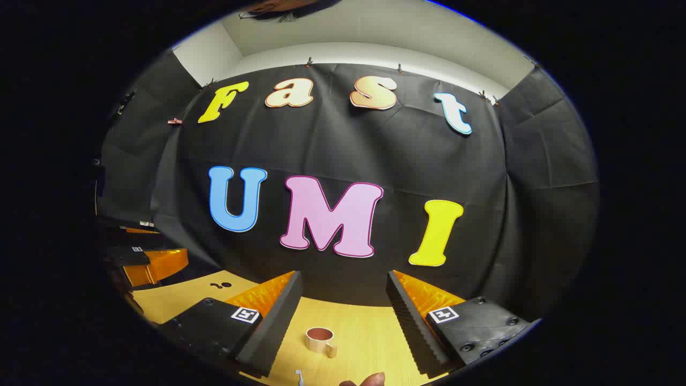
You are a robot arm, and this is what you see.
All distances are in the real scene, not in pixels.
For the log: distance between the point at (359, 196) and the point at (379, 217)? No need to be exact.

about 112 mm

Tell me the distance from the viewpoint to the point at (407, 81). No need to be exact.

about 606 mm

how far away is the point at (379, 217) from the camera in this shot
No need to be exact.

about 592 mm

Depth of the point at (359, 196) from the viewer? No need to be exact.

about 594 mm

